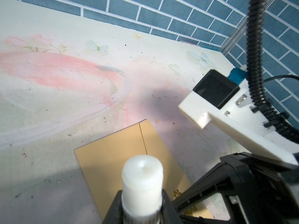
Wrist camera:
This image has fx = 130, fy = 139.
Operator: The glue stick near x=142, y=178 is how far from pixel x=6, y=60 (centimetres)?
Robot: 24.0 centimetres
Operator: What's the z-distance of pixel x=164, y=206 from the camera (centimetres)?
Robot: 7.2 centimetres
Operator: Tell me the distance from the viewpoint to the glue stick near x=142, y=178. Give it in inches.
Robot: 2.4 inches
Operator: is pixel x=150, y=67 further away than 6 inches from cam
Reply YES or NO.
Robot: YES
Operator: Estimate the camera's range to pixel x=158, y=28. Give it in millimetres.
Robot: 462 millimetres
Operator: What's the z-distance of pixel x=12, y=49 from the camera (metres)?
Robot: 0.178 metres
